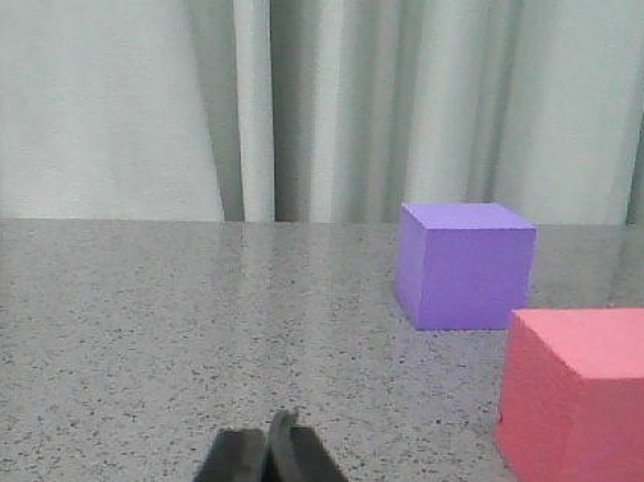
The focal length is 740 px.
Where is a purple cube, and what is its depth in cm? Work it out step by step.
Position in the image: (462, 252)
Edge pixels: (396, 266), (529, 266)
Apparent size = 529 − 396 = 133 px
Actual size ≈ 8.0 cm
Depth = focal length × actual size / apparent size = 740 × 8.0 / 133 = 44.5 cm
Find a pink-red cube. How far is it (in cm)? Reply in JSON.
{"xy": [623, 408], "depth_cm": 23.7}
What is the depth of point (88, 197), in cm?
64.0
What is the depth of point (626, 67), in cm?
60.6
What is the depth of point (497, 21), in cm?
62.7
